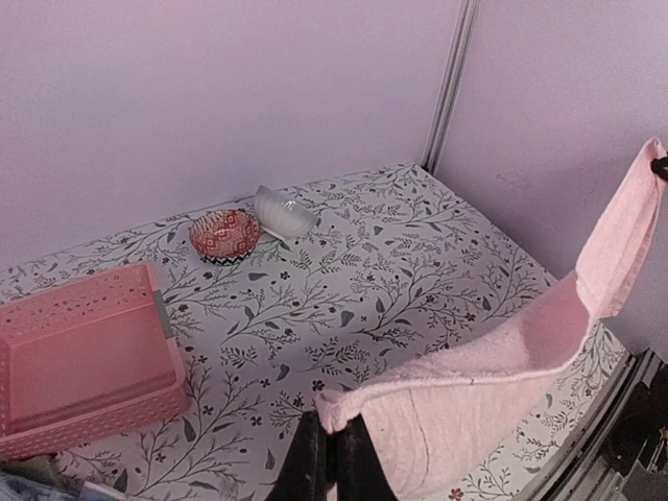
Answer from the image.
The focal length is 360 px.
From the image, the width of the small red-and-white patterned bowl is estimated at 11.5 cm.
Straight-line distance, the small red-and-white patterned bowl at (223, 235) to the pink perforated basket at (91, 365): 31.2 cm.
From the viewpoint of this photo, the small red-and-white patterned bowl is 60.3 cm away.
